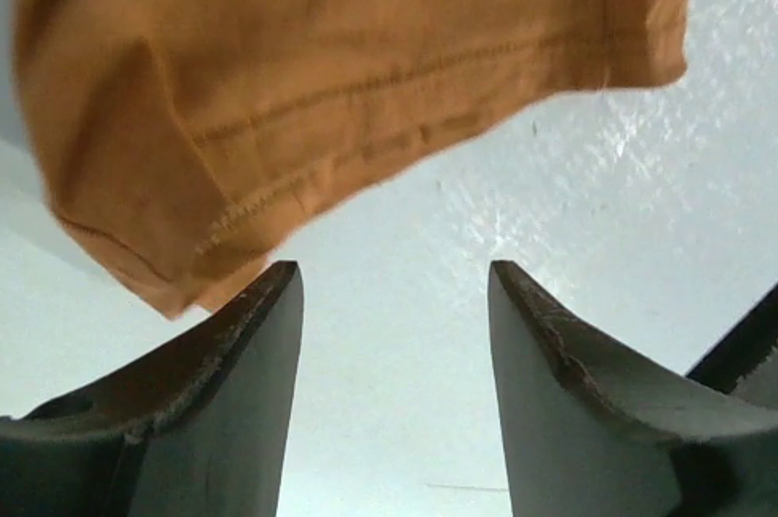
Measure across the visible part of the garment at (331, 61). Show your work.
True size: about 18.0 cm
Opposite edges: (15, 61), (682, 61)
Size in pixels = 682 - 15 = 667 px
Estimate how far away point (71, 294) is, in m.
0.187
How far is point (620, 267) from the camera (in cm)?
26.2
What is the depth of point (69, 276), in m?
0.184
